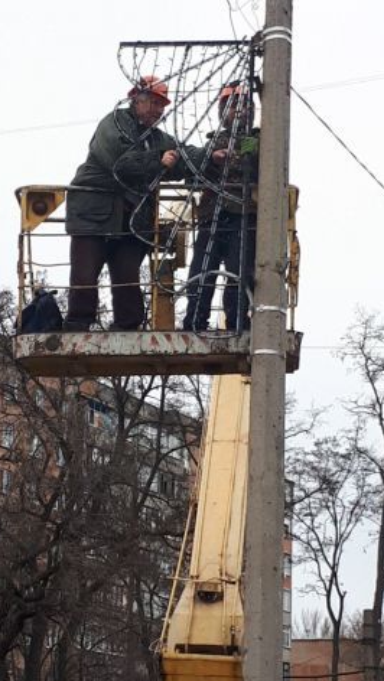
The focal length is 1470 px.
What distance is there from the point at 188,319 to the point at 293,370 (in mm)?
848

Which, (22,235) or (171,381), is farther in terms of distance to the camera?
(171,381)

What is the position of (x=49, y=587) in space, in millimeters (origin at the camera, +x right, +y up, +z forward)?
(-3306, -5755, 34022)

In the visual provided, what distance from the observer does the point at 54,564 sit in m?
33.8

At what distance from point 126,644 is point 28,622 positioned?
3377 millimetres

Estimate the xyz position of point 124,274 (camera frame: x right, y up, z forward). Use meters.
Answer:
(-0.50, 0.49, 11.04)

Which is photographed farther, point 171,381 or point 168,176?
point 171,381

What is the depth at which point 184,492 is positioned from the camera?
3935 cm

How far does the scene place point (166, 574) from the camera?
35.4 metres

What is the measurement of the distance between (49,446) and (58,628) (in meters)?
6.15

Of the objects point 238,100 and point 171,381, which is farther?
point 171,381

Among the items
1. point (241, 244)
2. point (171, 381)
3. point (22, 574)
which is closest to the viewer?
point (241, 244)

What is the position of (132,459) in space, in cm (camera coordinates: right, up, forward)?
(-152, -301, 3714)

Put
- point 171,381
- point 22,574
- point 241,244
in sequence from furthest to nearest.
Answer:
point 171,381
point 22,574
point 241,244

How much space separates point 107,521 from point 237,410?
76.5 feet

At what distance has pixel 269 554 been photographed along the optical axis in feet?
26.9

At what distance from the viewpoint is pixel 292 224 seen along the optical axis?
35.5 ft

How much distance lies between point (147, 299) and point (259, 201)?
9.14 ft

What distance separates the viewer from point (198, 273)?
10.9 meters

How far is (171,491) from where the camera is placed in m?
39.5

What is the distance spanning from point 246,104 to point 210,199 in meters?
0.77

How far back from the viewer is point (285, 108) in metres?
8.90

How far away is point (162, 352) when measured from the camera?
33.0ft
